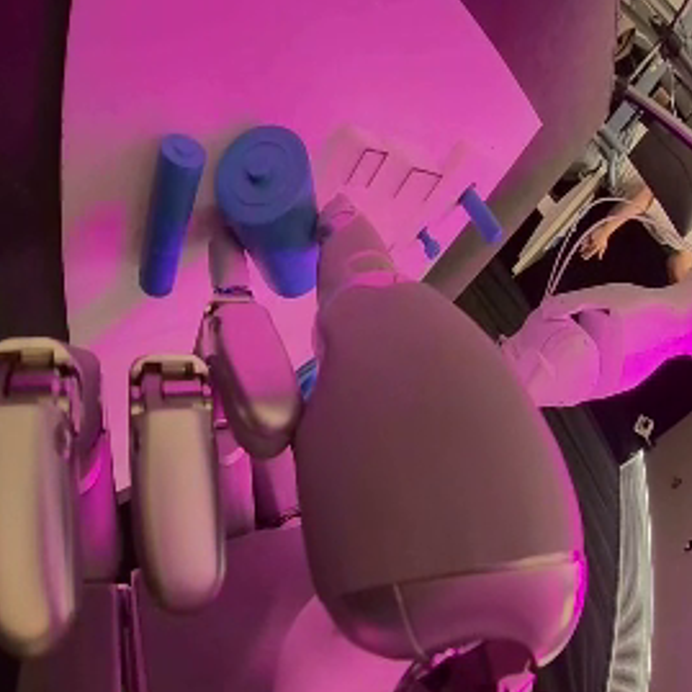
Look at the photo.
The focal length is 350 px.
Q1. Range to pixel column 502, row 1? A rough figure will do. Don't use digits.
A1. fourteen centimetres

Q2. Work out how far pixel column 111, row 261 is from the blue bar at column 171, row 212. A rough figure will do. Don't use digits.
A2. four centimetres

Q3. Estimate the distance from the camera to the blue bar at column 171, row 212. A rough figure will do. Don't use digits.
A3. nine centimetres

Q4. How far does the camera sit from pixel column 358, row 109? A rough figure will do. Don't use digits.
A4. fourteen centimetres

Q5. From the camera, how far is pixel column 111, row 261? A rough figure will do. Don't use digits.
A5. eleven centimetres

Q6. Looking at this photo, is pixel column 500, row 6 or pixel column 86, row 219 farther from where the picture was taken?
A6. pixel column 500, row 6

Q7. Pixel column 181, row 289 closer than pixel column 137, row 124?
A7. no

